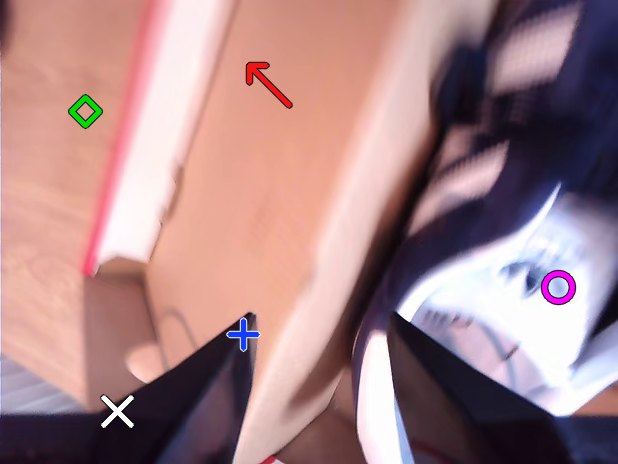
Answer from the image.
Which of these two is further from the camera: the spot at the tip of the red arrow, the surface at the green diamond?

the surface at the green diamond

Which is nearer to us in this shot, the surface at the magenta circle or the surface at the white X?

the surface at the white X

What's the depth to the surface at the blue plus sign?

11 cm

